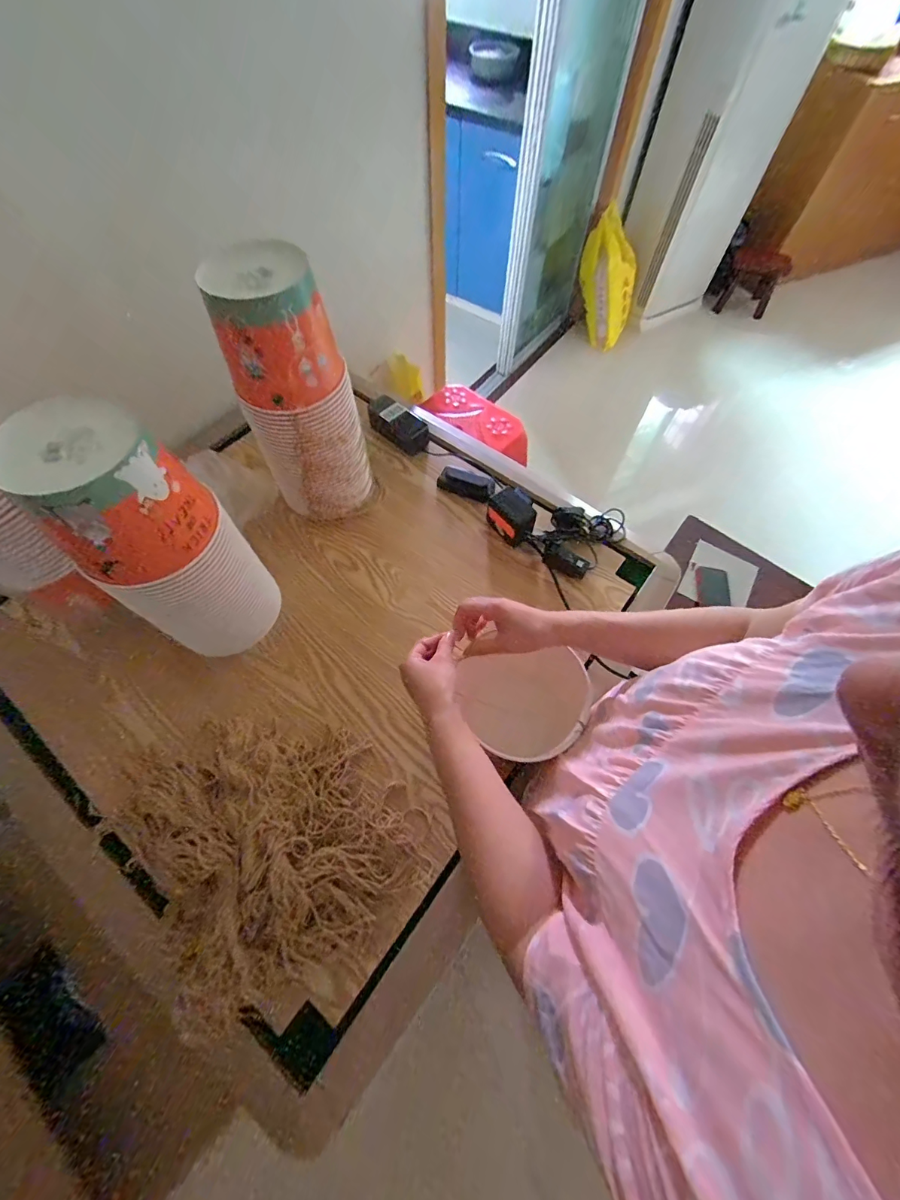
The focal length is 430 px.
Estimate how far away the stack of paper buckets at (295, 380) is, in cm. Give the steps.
Endpoints: (242, 243), (341, 518)
Real span: about 43.2 cm
Apparent span = sqrt((341 - 242)^2 + (518 - 243)^2) = 292 px
Depth = focal length * real span / apparent span = 430 * 43.2 / 292 = 63.6 cm
